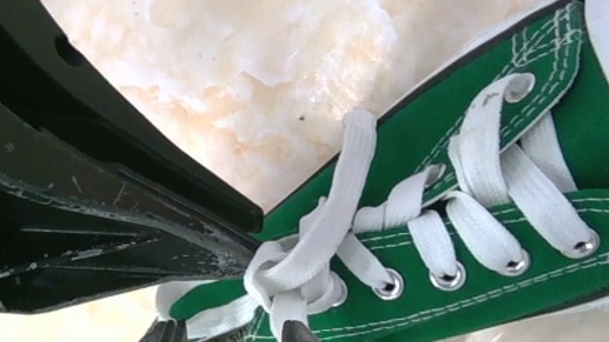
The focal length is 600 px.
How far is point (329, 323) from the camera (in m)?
0.188
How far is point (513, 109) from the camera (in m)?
0.166
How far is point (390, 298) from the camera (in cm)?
17.8
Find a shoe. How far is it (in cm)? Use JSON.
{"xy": [597, 163], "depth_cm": 15.3}
